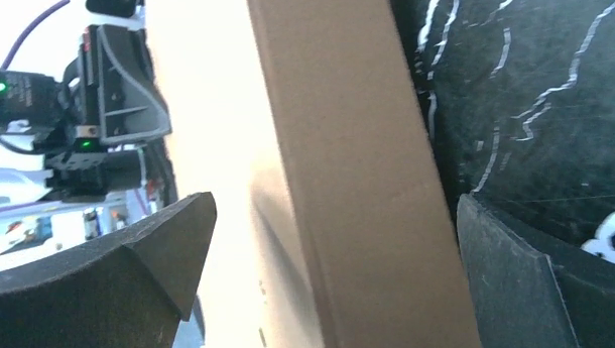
1. What's the depth to the point at (181,24) in cm? Use a full sentence.
The distance from the camera to the point at (181,24) comes out to 23.9 cm.
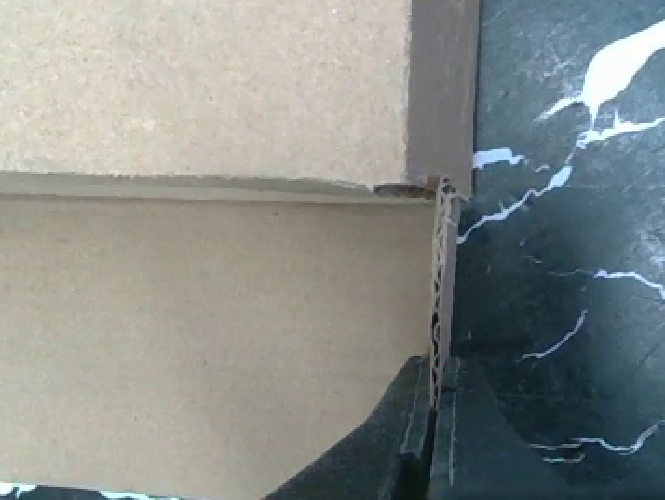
2. What's the depth to the point at (367,221) in cm? Use a full sentence.
The distance from the camera to the point at (367,221) comes out to 16.1 cm.
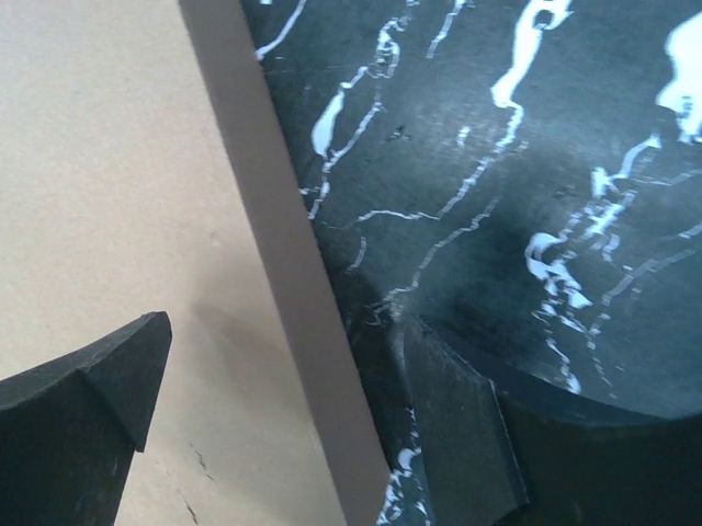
3. What's the depth to the point at (358,41) in cm? Use a full sentence.
The distance from the camera to the point at (358,41) comes out to 19.3 cm.
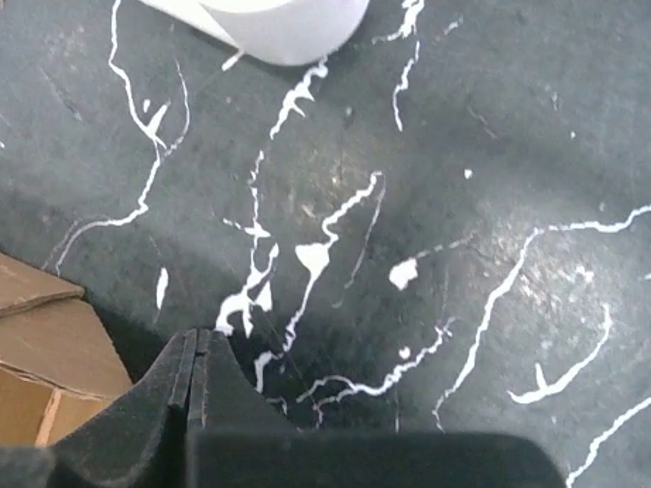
4. What's the depth to the point at (622,227) in cm? Use a full sentence.
The distance from the camera to the point at (622,227) comes out to 13.9 cm.
